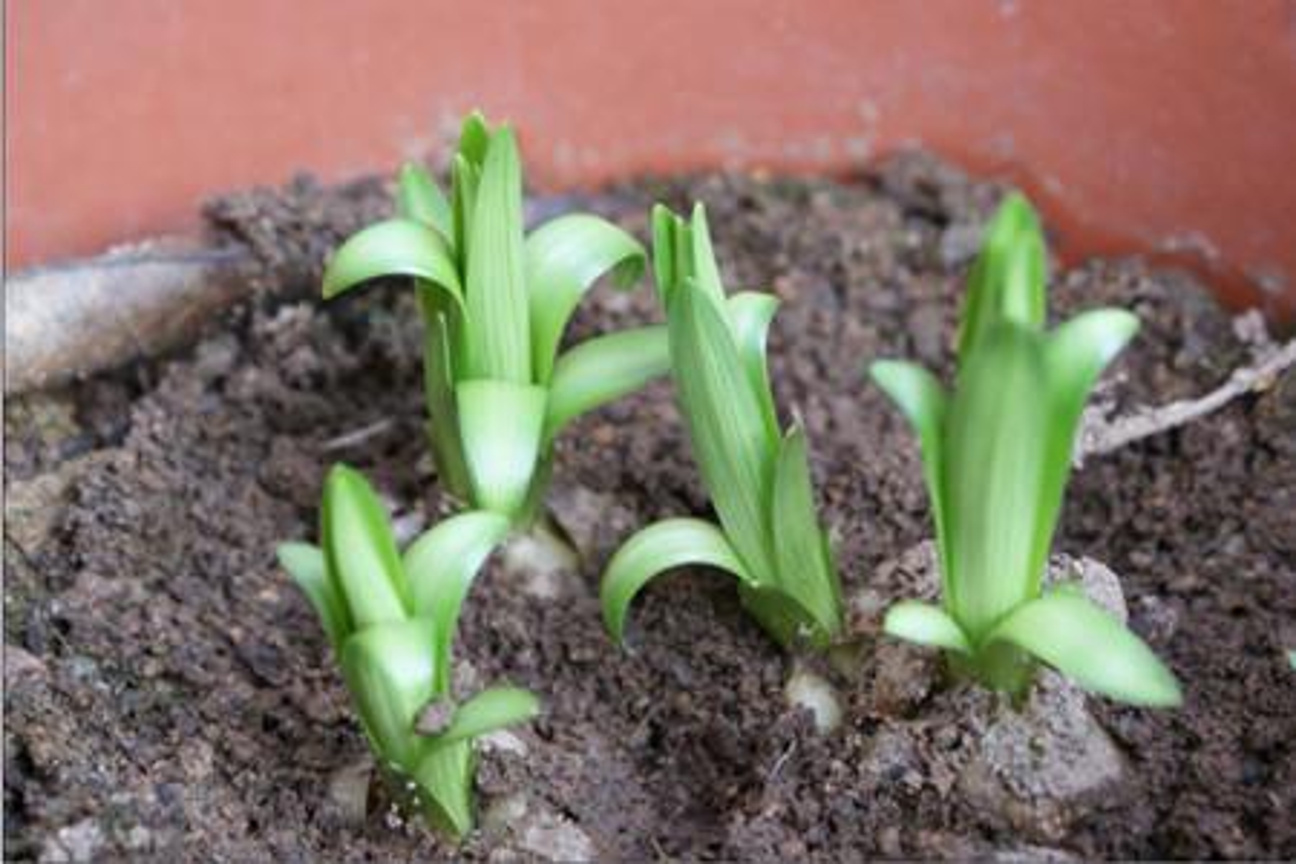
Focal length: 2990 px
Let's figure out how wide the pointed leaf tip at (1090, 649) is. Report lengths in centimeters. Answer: 1.1 centimeters
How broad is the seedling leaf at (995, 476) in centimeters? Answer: 1.4 centimeters
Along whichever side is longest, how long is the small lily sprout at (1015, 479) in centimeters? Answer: 7.0 centimeters
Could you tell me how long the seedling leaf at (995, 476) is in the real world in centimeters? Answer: 4.7 centimeters
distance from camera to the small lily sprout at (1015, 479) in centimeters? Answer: 44.4 centimeters
